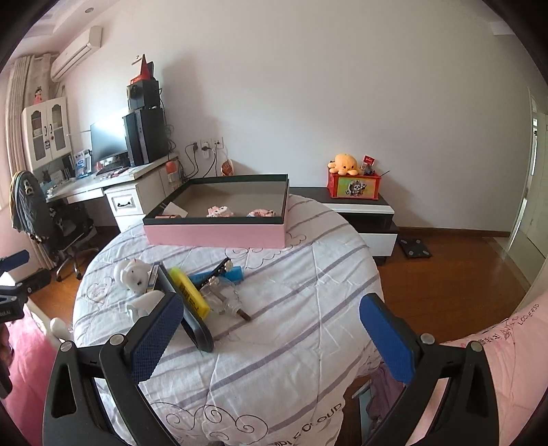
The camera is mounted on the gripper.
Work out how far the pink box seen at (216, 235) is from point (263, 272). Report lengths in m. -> 0.114
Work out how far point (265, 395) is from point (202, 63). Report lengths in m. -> 1.684
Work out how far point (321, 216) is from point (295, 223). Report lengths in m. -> 0.064
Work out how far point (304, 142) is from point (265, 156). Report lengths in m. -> 0.285
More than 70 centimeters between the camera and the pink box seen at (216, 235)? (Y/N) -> N
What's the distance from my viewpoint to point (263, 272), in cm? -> 31.1
